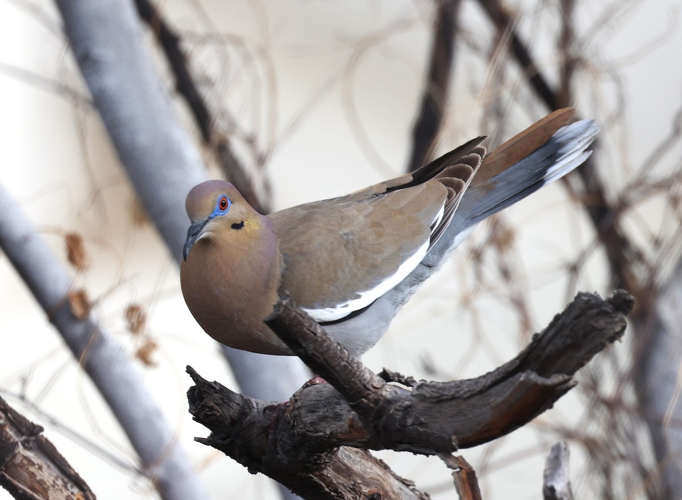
The camera sees the bird perched on branch at a depth of 59 cm.
